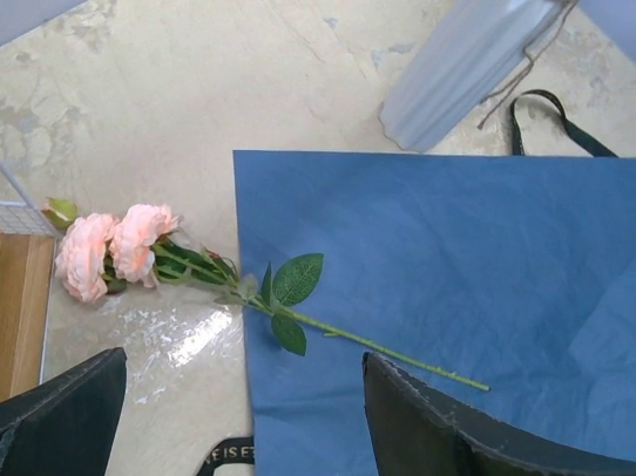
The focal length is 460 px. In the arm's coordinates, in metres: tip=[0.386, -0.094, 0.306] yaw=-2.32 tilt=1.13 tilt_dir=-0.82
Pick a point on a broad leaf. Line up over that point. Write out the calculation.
Broad leaf: pixel (296, 280)
Spot straight below the gripper: (209, 397)
Gap right in the image ≈ 0.064 m
Gap up in the image ≈ 0.090 m
Image right, in the arm's axes = (cos(yaw), sin(yaw)) = (cos(-2.32), sin(-2.32)) = (-0.681, -0.732)
Image up, in the arm's axes = (-sin(yaw), cos(yaw)) = (0.732, -0.681)
Move = gap right × image right + gap up × image up = 0.064 × (-0.681, -0.732) + 0.090 × (0.732, -0.681) = (0.022, -0.108) m
Goal = tip + move = (0.386, -0.094) + (0.022, -0.108) = (0.408, -0.202) m
Length of the move = √(0.022² + (-0.108)²) = 0.110 m
Lined up before moving (within 0.02 m)? 0.110 ≥ 0.02, so no
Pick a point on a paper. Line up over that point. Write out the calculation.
Paper: pixel (488, 269)
Spot straight below the gripper: (209, 397)
Gap right in the image ≈ 0.308 m
Gap up in the image ≈ 0.142 m
Image right, in the arm's axes = (cos(yaw), sin(yaw)) = (cos(-2.32), sin(-2.32)) = (-0.681, -0.732)
Image up, in the arm's axes = (-sin(yaw), cos(yaw)) = (0.732, -0.681)
Move = gap right × image right + gap up × image up = 0.308 × (-0.681, -0.732) + 0.142 × (0.732, -0.681) = (-0.106, -0.322) m
Goal = tip + move = (0.386, -0.094) + (-0.106, -0.322) = (0.280, -0.416) m
Length of the move = √((-0.106)² + (-0.322)²) = 0.339 m
Lined up before moving (within 0.02 m)? 0.339 ≥ 0.02, so no
